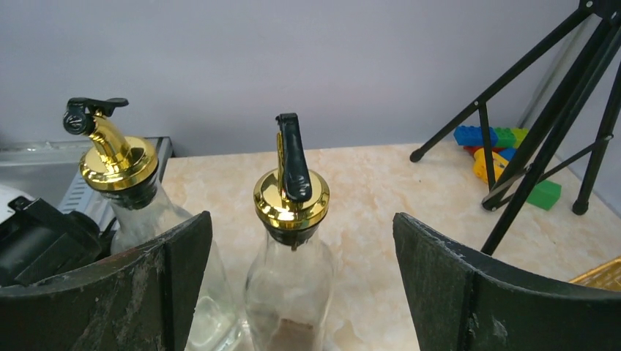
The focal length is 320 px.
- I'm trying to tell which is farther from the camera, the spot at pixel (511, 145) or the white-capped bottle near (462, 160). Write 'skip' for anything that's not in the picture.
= skip
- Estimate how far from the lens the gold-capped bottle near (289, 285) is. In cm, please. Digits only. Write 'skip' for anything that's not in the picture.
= 17.4
